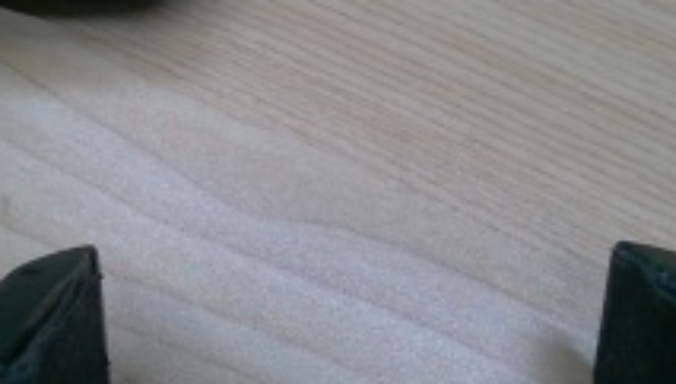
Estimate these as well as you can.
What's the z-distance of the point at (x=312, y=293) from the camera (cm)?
11 centimetres
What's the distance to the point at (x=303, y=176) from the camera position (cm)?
13 centimetres
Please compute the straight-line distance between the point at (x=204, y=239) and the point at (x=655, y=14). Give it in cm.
11 centimetres
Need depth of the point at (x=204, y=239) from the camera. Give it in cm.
12 centimetres
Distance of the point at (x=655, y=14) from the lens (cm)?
15 centimetres
